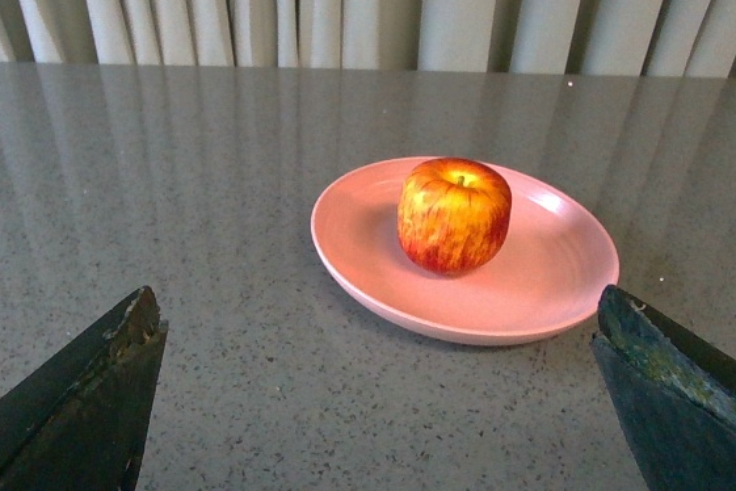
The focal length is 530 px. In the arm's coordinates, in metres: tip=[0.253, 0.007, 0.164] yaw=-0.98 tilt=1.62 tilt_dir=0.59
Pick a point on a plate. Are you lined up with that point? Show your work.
Plate: pixel (551, 289)
Going straight down, the gripper lands: below the picture
Gap right in the picture ≈ 0.139 m
Gap up in the picture ≈ 0.177 m
Picture right, in the arm's axes = (cos(yaw), sin(yaw)) = (cos(-0.98), sin(-0.98)) = (0.557, -0.830)
Picture up, in the arm's axes = (-sin(yaw), cos(yaw)) = (0.830, 0.557)
Move = gap right × picture right + gap up × picture up = 0.139 × (0.557, -0.830) + 0.177 × (0.830, 0.557) = (0.224, -0.017) m
Goal = tip + move = (0.253, 0.007) + (0.224, -0.017) = (0.477, -0.010) m
Length of the move = √(0.224² + (-0.017)²) = 0.225 m
Lined up (within 0.02 m)? 0.225 ≥ 0.02, so no
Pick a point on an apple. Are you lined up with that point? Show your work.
Apple: pixel (453, 214)
Going straight down, the gripper lands: below the picture
Gap right in the picture ≈ 0.069 m
Gap up in the picture ≈ 0.176 m
Picture right, in the arm's axes = (cos(yaw), sin(yaw)) = (cos(-0.98), sin(-0.98)) = (0.557, -0.830)
Picture up, in the arm's axes = (-sin(yaw), cos(yaw)) = (0.830, 0.557)
Move = gap right × picture right + gap up × picture up = 0.069 × (0.557, -0.830) + 0.176 × (0.830, 0.557) = (0.185, 0.041) m
Goal = tip + move = (0.253, 0.007) + (0.185, 0.041) = (0.438, 0.048) m
Length of the move = √(0.185² + 0.041²) = 0.189 m
Lined up (within 0.02 m)? 0.189 ≥ 0.02, so no
